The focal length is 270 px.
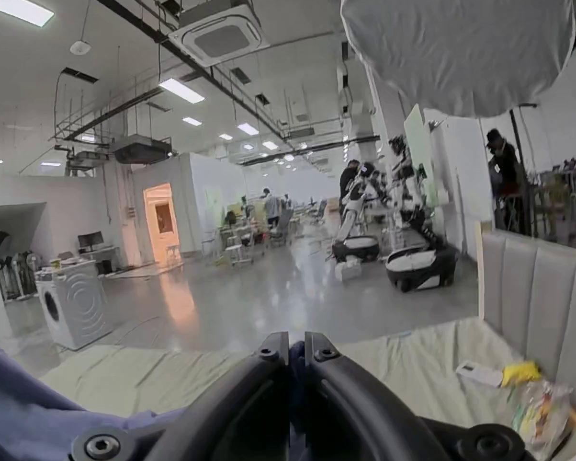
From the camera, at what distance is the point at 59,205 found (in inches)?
224.01

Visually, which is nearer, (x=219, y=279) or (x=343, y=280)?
(x=343, y=280)

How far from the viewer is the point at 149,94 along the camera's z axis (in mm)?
4444

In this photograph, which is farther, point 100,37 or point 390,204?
point 100,37

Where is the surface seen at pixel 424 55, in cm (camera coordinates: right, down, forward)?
(48.4, -61.7, 75.0)

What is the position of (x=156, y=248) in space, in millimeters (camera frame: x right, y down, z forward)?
(-3925, 571, 7509)

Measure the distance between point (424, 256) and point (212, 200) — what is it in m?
6.427

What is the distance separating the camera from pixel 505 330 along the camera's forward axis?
67.0 cm

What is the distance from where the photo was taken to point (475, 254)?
2.671 meters

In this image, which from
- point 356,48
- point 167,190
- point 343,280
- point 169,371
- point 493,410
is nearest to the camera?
point 493,410

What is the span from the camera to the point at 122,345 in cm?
221.8

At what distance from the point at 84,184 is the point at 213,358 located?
8.179m

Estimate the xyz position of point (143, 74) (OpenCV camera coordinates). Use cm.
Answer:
(-378.4, -399.0, 562.6)

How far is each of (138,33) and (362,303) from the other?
634.6 centimetres

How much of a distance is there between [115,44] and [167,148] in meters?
3.480

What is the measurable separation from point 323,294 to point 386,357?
2205 mm

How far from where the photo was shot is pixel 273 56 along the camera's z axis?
627.1cm

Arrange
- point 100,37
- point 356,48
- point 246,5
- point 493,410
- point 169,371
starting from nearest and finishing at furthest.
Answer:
point 493,410 → point 356,48 → point 169,371 → point 246,5 → point 100,37

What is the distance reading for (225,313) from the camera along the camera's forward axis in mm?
2974

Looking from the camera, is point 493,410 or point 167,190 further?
point 167,190

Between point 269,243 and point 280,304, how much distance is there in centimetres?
408.4

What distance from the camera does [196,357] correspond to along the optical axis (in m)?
1.063

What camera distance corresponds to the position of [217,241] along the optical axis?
23.942 feet
